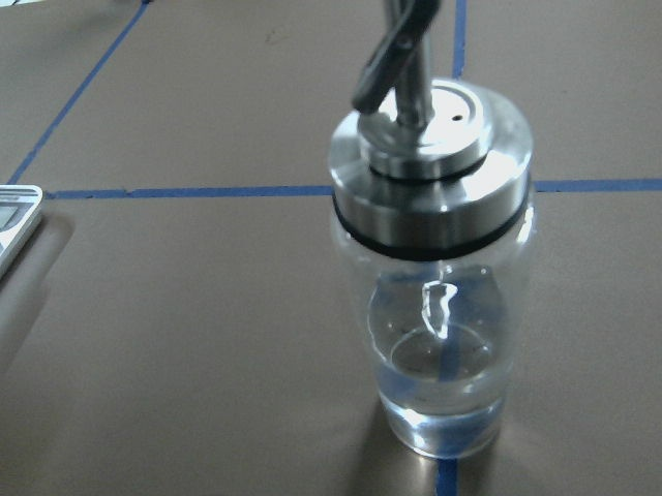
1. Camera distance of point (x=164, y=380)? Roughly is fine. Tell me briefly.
About 28cm from the camera.
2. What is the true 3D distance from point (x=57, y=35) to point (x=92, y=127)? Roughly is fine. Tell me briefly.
26cm
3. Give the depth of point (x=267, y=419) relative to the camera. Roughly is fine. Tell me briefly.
Roughly 25cm.
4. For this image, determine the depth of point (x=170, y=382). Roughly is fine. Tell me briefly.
Its depth is about 28cm.
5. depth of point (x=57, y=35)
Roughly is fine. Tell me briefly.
Looks like 62cm.
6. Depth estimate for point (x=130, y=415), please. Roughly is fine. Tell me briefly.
Around 27cm.
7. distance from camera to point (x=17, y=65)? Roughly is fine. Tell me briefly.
Somewhere near 59cm.
